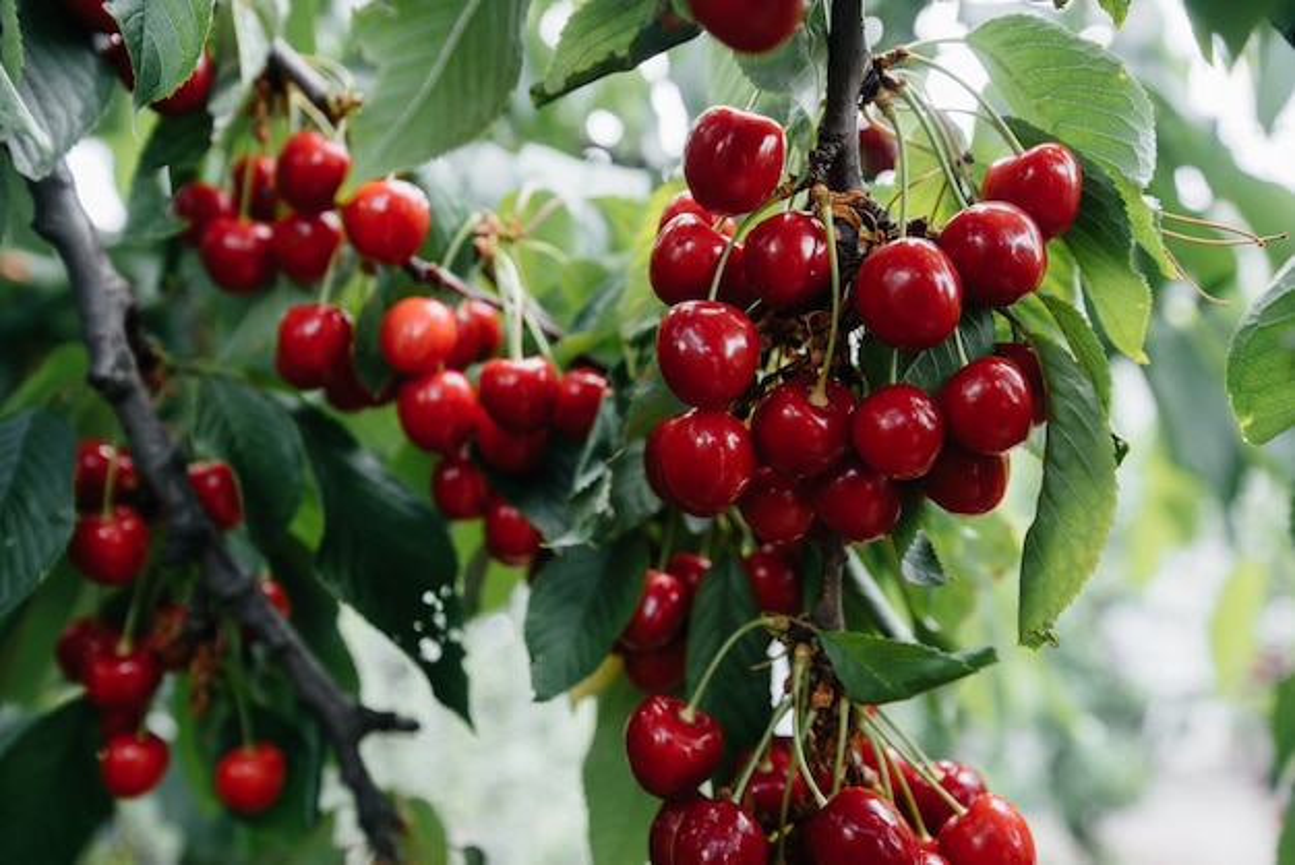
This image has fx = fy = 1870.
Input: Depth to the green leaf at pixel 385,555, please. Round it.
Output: 55 centimetres.
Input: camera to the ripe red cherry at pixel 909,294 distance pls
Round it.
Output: 38 centimetres.
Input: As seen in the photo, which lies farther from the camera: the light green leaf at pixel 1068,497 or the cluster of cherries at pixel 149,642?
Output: The cluster of cherries.
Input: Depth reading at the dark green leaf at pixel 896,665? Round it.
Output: 40 centimetres.
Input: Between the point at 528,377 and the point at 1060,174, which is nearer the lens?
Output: The point at 1060,174.
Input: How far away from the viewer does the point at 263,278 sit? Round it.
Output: 58 centimetres.
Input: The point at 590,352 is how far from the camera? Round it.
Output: 56 centimetres.
